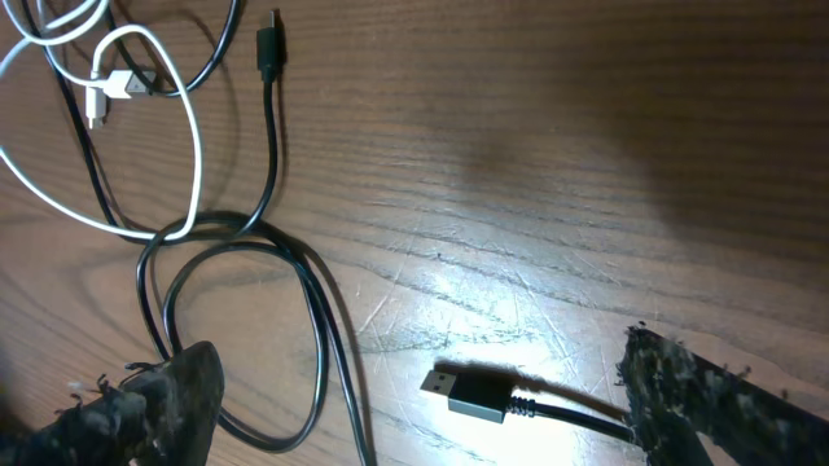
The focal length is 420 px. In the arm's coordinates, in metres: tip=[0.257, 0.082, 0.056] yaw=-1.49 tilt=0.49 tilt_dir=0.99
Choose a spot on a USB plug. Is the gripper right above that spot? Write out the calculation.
USB plug: at (466, 391)
Going straight down, the gripper lands at: (483, 301)
Offset right in the picture ≈ -0.005 m
Offset up in the picture ≈ -0.036 m
Picture right, in the arm's axes = (cos(yaw), sin(yaw)) = (cos(-1.49), sin(-1.49)) = (0.081, -0.997)
Picture up, in the arm's axes = (-sin(yaw), cos(yaw)) = (0.997, 0.081)
Move = offset right × picture right + offset up × picture up = -0.005 × (0.081, -0.997) + (-0.036) × (0.997, 0.081) = (-0.036, 0.002) m
Goal = tip + move = (0.257, 0.082) + (-0.036, 0.002) = (0.221, 0.084) m
Distance to move = √((-0.036)² + 0.002²) = 0.036 m
Lined up (within 0.02 m)? 0.036 ≥ 0.02, so no
